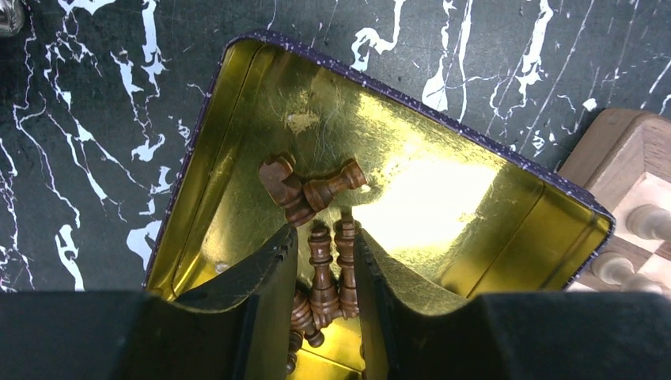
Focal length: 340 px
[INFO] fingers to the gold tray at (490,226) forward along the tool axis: 2.6 centimetres
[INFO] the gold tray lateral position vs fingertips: right 9.2 centimetres
